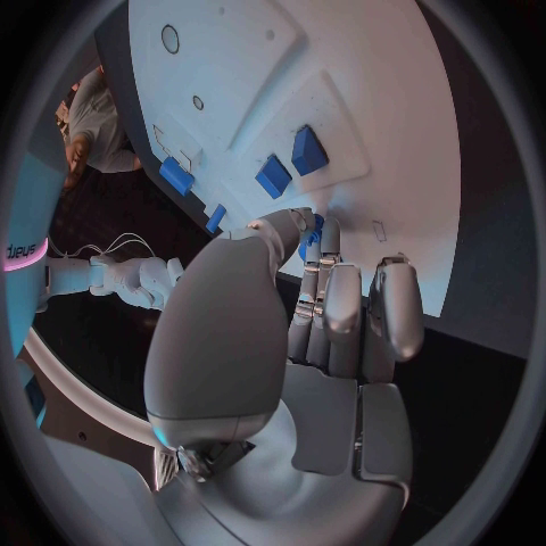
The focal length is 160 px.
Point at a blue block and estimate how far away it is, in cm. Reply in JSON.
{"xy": [307, 154], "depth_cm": 7.4}
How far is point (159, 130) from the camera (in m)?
0.125
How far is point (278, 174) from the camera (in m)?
0.106
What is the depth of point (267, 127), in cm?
8.7
